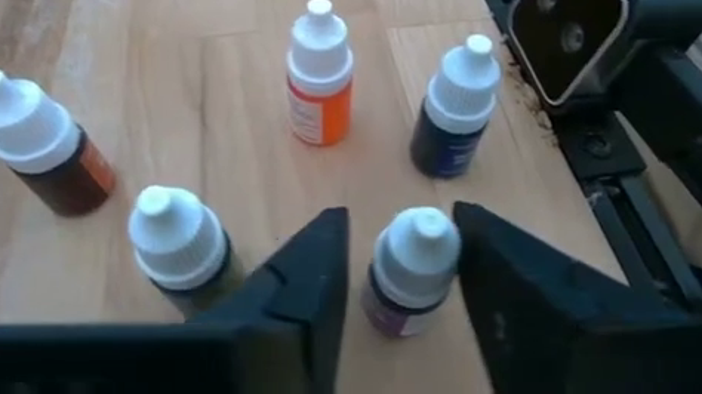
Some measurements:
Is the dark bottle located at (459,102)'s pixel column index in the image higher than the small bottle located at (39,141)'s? yes
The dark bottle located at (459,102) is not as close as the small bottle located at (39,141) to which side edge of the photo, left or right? left
